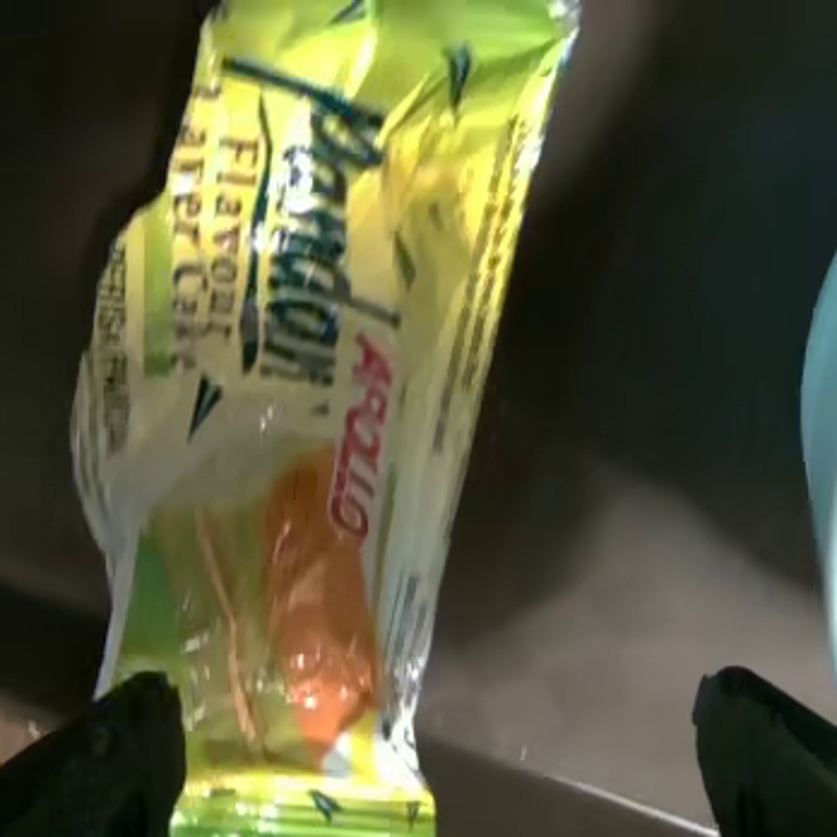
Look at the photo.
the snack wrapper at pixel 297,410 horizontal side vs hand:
Left
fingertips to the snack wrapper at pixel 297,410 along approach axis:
23 millimetres
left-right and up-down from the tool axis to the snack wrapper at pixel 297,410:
17 millimetres left; 30 millimetres up
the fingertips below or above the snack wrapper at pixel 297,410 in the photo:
Below
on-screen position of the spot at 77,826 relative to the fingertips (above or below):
Below
